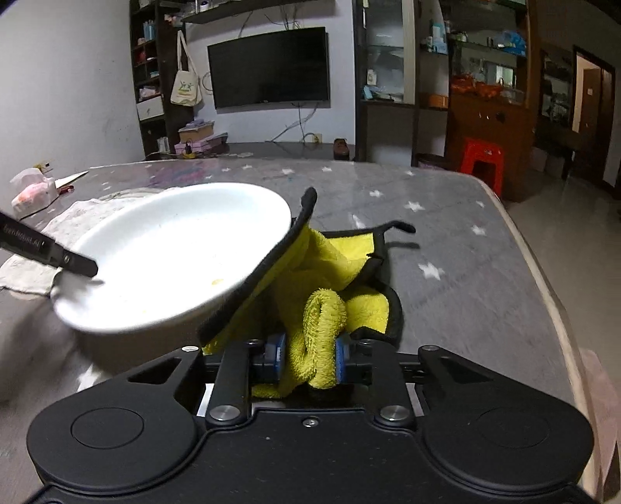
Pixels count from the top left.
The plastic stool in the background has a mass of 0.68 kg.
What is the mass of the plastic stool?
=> 0.68 kg
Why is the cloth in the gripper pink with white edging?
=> It isn't; it's yellow with black edging.
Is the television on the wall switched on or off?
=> It looks off; the screen is dark.
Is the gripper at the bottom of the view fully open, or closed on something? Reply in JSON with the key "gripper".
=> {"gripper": "closed on something"}
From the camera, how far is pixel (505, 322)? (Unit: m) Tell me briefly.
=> Looks like 0.178m.
